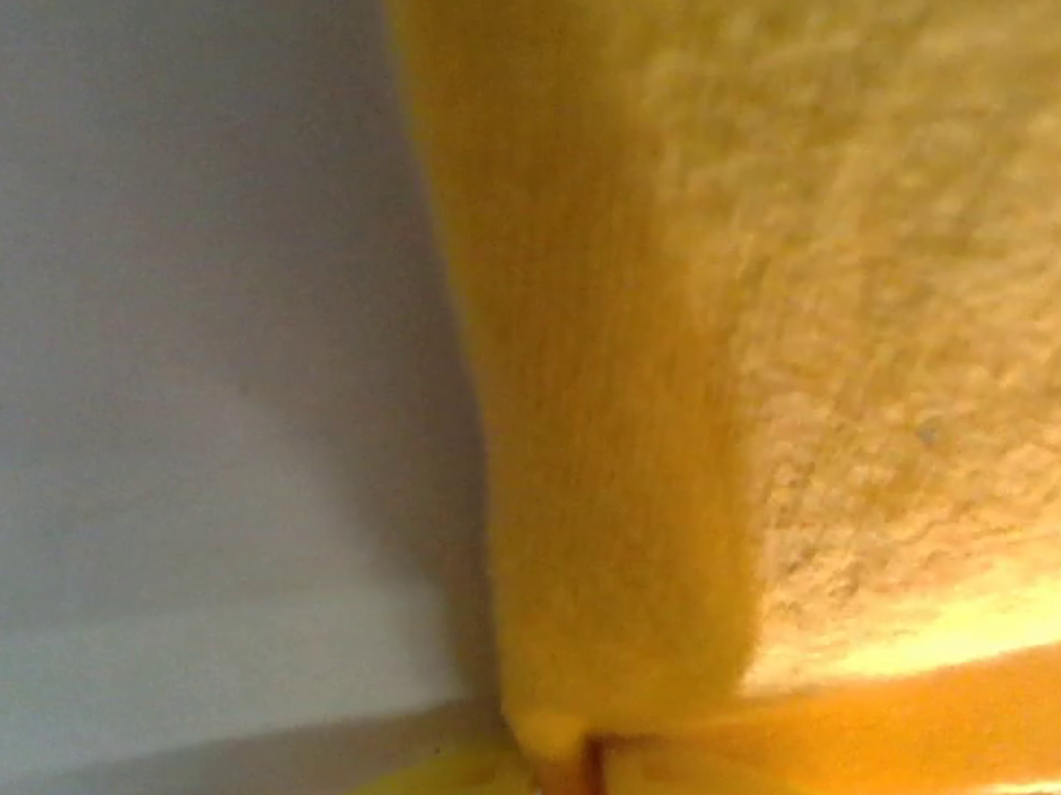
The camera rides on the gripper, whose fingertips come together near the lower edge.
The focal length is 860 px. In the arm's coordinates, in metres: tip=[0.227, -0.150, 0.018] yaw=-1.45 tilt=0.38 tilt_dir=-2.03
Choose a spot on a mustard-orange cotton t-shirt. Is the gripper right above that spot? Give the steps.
Mustard-orange cotton t-shirt: pixel (881, 323)
Where the gripper would land: (568, 770)
Offset right in the image ~ 0.031 m
Offset up in the image ~ 0.048 m
Image right, in the arm's axes = (cos(yaw), sin(yaw)) = (cos(-1.45), sin(-1.45)) = (0.121, -0.993)
Image up, in the arm's axes = (-sin(yaw), cos(yaw)) = (0.993, 0.121)
Move = offset right * image right + offset up * image up = 0.031 * (0.121, -0.993) + 0.048 * (0.993, 0.121) = (0.051, -0.025) m
Goal = tip + move = (0.227, -0.150) + (0.051, -0.025) = (0.278, -0.175) m
Length of the move = sqrt(0.051**2 + (-0.025)**2) = 0.057 m
Lined up (within 0.02 m)? 0.057 >= 0.02, so no
